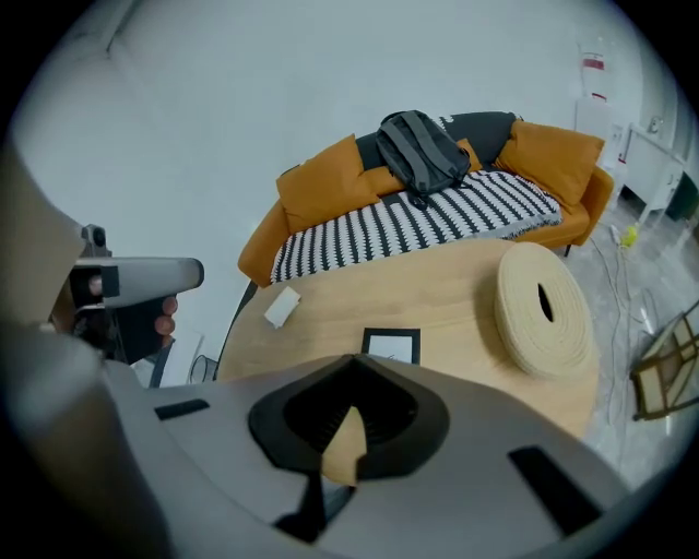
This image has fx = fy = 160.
Input: Could you figure out which of the spot at (480,334) and the spot at (288,169) is farther away?
(A) the spot at (480,334) (B) the spot at (288,169)
Output: B
Input: how far away is the spot at (288,169) from the spot at (253,211)
(A) 2370 millimeters (B) 801 millimeters (C) 1378 millimeters (D) 465 millimeters
Output: D
Input: Check whether the spot at (253,211) lies at a greater depth than the spot at (453,313).
(A) No (B) Yes
Output: B
Input: Check: the spot at (442,234) nearer than 210 millimeters to camera?
(A) Yes (B) No
Output: B
Input: How far do you reckon the spot at (480,334) is from the spot at (348,132)?
(A) 574 millimeters (B) 2001 millimeters (C) 308 millimeters (D) 1072 millimeters
Output: D
Input: Please estimate how far the spot at (453,313) lies from the spot at (442,234).
(A) 339 millimeters (B) 156 millimeters
Output: A
